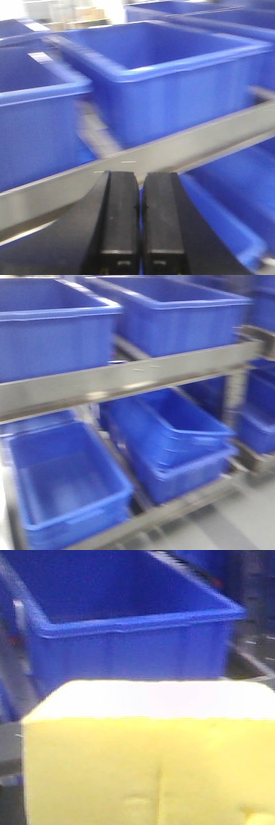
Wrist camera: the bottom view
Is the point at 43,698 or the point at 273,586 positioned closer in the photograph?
the point at 43,698

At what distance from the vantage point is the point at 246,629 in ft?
3.397

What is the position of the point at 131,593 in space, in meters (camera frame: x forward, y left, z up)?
(1.326, 0.014, 0.249)

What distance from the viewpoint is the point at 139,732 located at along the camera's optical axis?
0.275 feet

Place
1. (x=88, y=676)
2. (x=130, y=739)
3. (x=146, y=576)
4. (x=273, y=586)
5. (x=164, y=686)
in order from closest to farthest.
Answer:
(x=130, y=739)
(x=164, y=686)
(x=88, y=676)
(x=273, y=586)
(x=146, y=576)

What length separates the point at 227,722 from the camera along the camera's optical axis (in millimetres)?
84

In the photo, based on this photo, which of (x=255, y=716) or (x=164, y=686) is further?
(x=164, y=686)

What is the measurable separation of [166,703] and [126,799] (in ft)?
0.062

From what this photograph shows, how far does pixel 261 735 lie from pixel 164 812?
0.069 ft

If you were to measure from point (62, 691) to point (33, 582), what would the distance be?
124.3 cm

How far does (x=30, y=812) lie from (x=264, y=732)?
41 millimetres

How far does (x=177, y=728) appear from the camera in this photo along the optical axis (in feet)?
0.276

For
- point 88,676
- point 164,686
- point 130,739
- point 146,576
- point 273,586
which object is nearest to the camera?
point 130,739

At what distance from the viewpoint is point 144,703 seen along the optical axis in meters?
0.092

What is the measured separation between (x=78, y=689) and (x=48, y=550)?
1.239 metres

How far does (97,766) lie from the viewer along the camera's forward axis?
8.4cm

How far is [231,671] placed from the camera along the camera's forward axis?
1043mm

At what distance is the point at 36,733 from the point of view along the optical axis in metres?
0.084

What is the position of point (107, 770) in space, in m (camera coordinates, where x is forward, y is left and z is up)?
(0.084, 0.005, -0.014)

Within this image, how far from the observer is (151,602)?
121.3cm

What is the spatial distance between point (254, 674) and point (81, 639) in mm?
399

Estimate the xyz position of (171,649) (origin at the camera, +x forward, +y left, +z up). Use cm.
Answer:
(85.7, -5.8, 6.5)

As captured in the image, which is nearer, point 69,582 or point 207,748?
point 207,748
